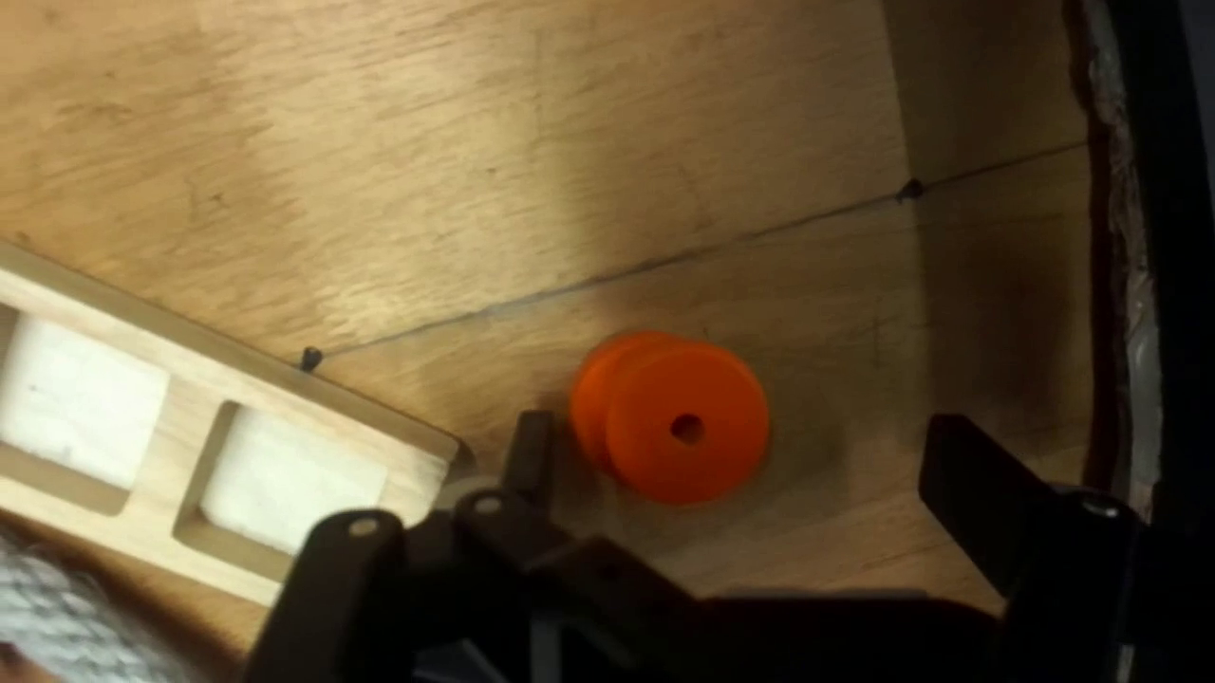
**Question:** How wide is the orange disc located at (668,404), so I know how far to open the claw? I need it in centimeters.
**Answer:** 4.5 cm

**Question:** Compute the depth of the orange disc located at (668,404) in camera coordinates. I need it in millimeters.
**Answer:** 149 mm

